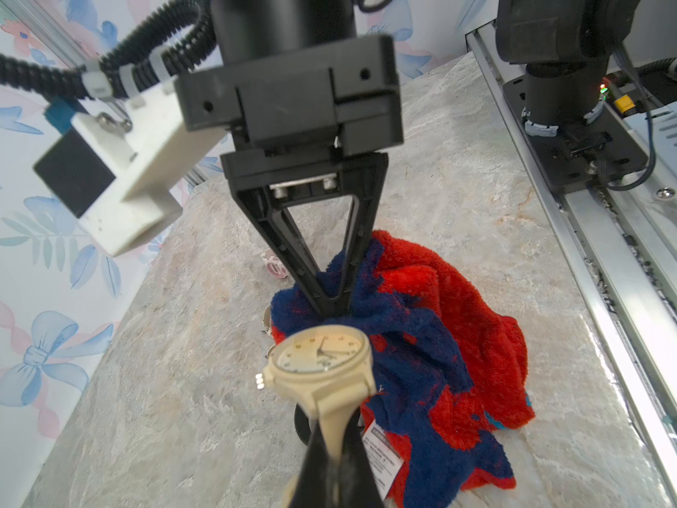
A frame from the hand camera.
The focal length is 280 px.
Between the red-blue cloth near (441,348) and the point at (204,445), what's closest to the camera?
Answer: The red-blue cloth near (441,348) is closest.
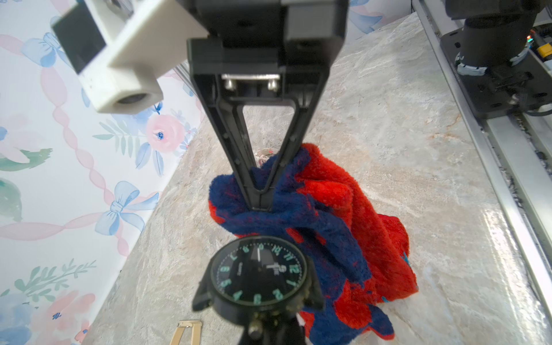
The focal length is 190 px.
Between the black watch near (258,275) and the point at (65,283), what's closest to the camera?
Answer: The black watch near (258,275) is closest.
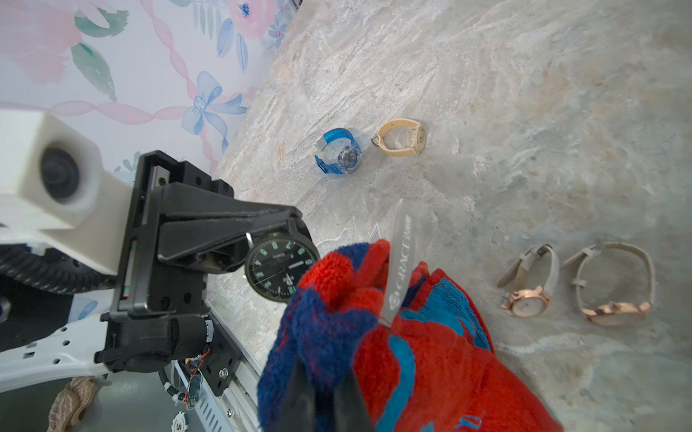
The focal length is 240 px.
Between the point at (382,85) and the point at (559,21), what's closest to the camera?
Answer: The point at (559,21) is closest.
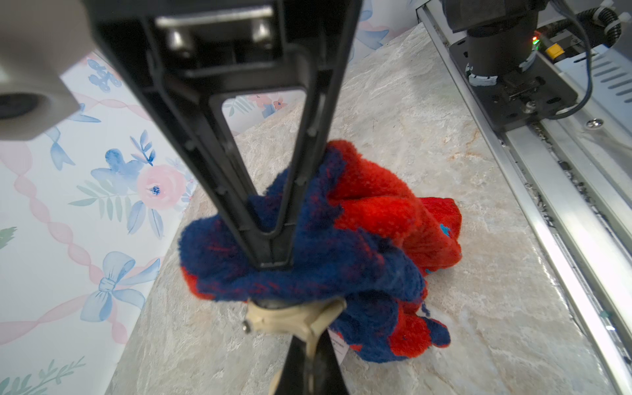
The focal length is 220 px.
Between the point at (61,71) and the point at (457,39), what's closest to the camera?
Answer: The point at (61,71) is closest.
